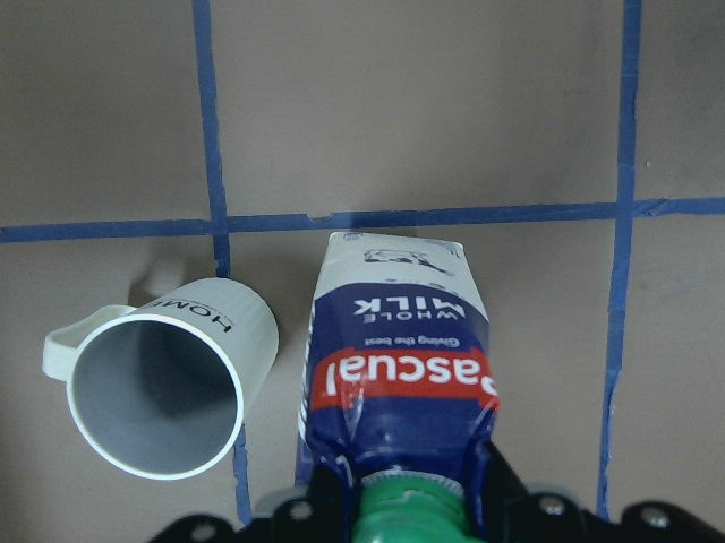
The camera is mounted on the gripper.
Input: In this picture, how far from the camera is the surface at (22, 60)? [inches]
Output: about 12.0 inches
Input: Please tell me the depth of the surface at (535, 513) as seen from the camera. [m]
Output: about 0.109 meters
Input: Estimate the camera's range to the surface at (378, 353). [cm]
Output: about 16.0 centimeters
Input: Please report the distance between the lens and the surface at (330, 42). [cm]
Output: about 29.9 centimeters
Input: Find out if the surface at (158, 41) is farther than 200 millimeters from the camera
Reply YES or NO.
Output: YES
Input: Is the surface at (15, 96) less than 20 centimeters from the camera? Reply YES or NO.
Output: NO
